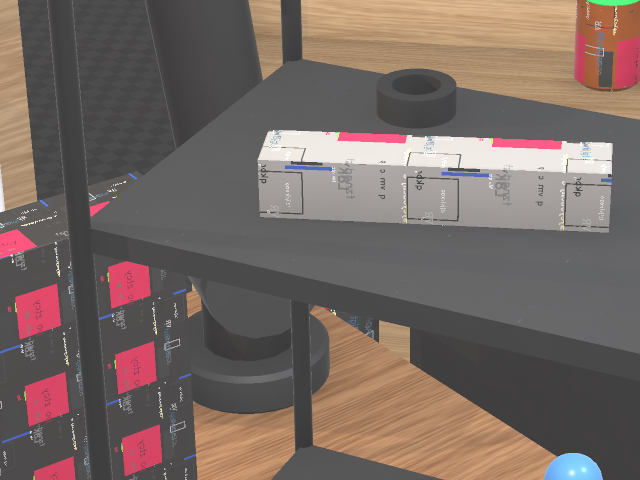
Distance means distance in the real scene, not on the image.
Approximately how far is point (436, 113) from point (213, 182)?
157 mm

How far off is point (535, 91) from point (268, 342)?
2.972ft

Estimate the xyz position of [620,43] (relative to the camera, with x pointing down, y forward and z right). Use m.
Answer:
(-0.230, 2.392, 0.352)

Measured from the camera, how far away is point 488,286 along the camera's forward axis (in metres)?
1.11

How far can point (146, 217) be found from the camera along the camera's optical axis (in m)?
1.20

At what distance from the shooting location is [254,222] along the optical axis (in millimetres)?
1187

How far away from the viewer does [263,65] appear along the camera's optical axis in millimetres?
2518

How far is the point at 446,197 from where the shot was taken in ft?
3.83

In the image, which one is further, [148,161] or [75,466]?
[148,161]

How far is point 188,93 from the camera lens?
150.6 centimetres

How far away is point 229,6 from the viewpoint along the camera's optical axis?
147.9 cm

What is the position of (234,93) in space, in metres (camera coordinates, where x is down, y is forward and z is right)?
(-0.108, 1.508, -0.063)

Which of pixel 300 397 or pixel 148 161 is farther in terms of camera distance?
pixel 148 161

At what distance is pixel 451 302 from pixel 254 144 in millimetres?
230

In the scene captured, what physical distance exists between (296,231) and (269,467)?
1.364 feet

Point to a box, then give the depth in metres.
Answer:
(436, 180), 1.164 metres

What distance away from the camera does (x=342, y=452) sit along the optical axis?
1.57 m

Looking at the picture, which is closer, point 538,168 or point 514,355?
point 538,168
